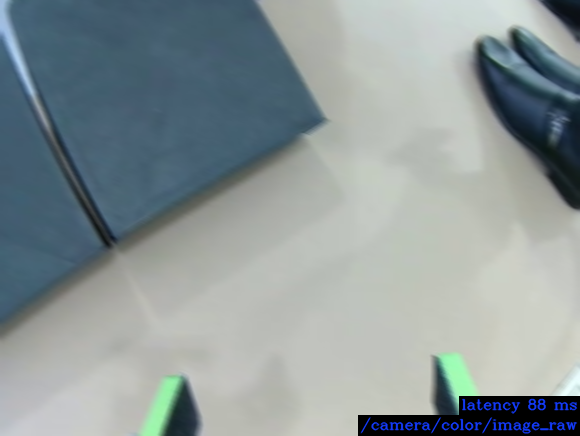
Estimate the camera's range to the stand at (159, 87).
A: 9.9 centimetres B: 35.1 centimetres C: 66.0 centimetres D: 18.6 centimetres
B
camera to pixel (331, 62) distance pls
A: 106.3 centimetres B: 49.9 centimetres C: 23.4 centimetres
B
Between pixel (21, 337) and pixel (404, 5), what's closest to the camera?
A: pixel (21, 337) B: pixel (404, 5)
A
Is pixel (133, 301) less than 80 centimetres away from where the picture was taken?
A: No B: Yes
B
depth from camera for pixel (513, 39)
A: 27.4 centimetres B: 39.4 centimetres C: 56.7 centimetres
C
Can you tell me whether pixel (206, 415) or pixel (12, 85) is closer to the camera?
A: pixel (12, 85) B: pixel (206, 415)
A
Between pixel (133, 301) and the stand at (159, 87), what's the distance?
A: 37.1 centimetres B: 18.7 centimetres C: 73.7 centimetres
B
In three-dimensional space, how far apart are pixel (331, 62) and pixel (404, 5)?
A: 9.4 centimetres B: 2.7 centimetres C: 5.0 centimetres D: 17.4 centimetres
D
